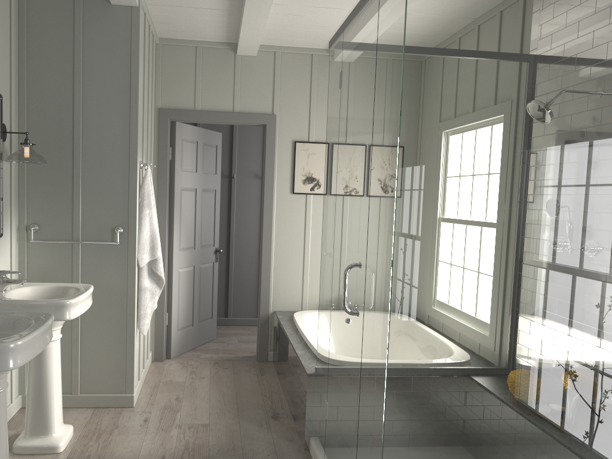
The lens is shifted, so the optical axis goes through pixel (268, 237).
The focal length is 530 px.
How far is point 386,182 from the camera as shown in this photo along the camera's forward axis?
192cm

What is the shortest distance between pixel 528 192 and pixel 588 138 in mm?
291

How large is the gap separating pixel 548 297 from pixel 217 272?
3.81 meters

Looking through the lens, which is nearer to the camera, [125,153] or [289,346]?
[125,153]

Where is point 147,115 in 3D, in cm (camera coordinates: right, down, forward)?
(-92, -93, 402)

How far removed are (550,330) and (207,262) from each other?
3670mm

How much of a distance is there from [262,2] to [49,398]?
2.68 meters

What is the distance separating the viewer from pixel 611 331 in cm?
194

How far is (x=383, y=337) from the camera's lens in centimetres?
191

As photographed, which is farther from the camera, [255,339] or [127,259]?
[255,339]

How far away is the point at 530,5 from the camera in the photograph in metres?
1.81

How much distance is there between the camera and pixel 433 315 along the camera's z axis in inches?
73.5

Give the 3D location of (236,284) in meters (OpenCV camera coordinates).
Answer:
(-0.37, 0.53, 6.01)

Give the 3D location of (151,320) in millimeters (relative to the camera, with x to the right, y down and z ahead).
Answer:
(-1031, 721, 4629)

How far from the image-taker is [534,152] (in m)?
1.86

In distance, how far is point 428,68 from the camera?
5.88 feet

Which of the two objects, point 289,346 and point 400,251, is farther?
point 289,346

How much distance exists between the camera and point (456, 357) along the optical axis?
189 centimetres

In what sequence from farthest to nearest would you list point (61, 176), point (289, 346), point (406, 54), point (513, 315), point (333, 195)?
1. point (289, 346)
2. point (61, 176)
3. point (333, 195)
4. point (513, 315)
5. point (406, 54)

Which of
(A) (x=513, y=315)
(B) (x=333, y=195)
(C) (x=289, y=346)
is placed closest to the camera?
(A) (x=513, y=315)

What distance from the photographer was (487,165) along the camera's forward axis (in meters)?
1.84

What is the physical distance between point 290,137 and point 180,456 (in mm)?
2768

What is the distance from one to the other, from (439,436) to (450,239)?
28.0 inches
